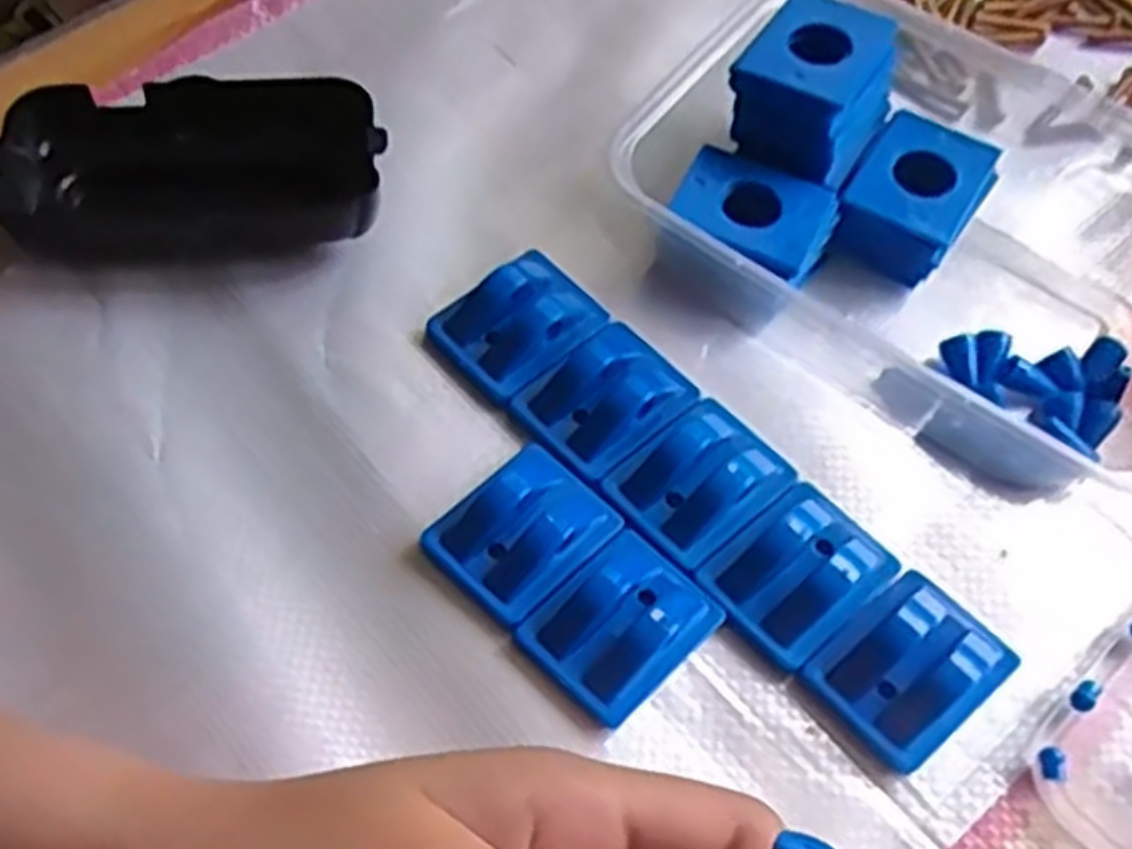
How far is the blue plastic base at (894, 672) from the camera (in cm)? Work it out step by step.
Endpoints: (851, 737), (973, 615)
True span ≈ 4.2 cm
Span in pixels = √((973 - 851)² + (737 - 615)²) = 173 px
Focal length ≈ 1030 px
Distance from the camera = focal length × true span / span in pixels = 1030 × 4.2 / 173 = 25.0 cm
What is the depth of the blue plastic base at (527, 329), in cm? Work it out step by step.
Endpoints: (457, 374), (567, 277)
True span ≈ 4.2 cm
Span in pixels = √((567 - 457)² + (374 - 277)²) = 147 px
Distance from the camera = focal length × true span / span in pixels = 1030 × 4.2 / 147 = 29.4 cm
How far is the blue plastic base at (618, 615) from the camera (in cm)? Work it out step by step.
Endpoints: (557, 688), (676, 568)
True span ≈ 4.1 cm
Span in pixels = √((676 - 557)² + (688 - 568)²) = 169 px
Distance from the camera = focal length × true span / span in pixels = 1030 × 4.1 / 169 = 25.0 cm
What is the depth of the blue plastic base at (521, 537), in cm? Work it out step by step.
Endpoints: (459, 589), (577, 479)
True span ≈ 4.2 cm
Span in pixels = √((577 - 459)² + (589 - 479)²) = 161 px
Distance from the camera = focal length × true span / span in pixels = 1030 × 4.2 / 161 = 26.9 cm
